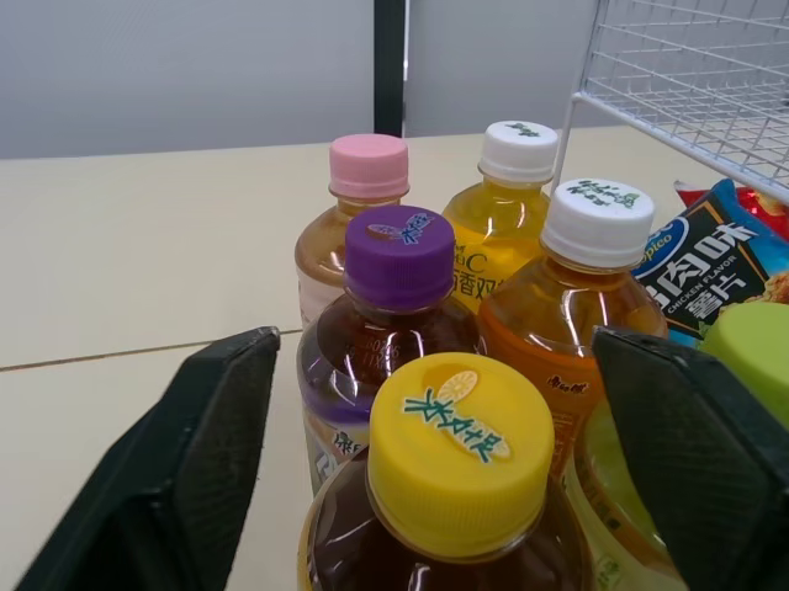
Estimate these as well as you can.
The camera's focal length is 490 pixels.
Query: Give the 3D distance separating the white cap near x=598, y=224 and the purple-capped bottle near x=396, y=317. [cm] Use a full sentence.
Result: The 3D distance between the white cap near x=598, y=224 and the purple-capped bottle near x=396, y=317 comes to 6.1 centimeters.
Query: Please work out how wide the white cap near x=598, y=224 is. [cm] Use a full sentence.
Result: The real width of the white cap near x=598, y=224 is roughly 2.8 centimeters.
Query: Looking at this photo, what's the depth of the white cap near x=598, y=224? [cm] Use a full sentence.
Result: Seen from the camera, the white cap near x=598, y=224 lies at a depth of 13.2 centimeters.
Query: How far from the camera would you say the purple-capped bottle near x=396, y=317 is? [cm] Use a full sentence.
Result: Along the camera's viewing axis, the purple-capped bottle near x=396, y=317 is 13.1 centimeters out.
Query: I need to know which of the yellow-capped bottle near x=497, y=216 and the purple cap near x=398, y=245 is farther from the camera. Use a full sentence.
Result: Of the yellow-capped bottle near x=497, y=216 and the purple cap near x=398, y=245, the camera is farther from the yellow-capped bottle.
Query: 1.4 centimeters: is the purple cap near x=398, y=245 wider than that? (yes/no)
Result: yes
